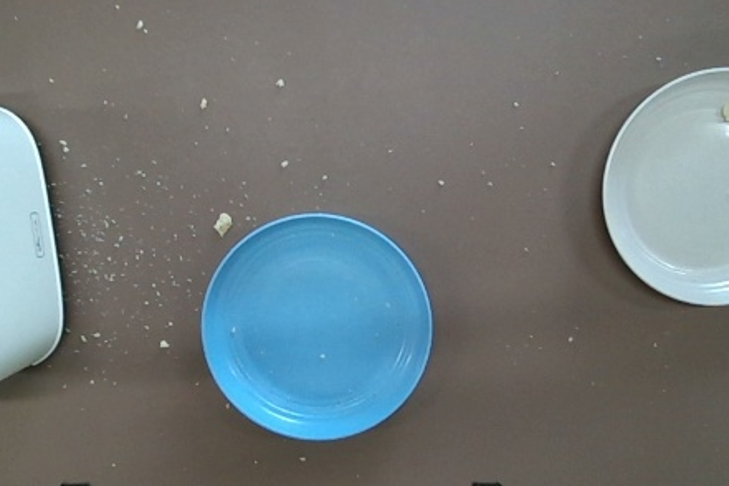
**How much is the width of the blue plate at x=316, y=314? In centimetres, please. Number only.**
19.7

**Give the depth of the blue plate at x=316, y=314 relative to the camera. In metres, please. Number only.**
0.566

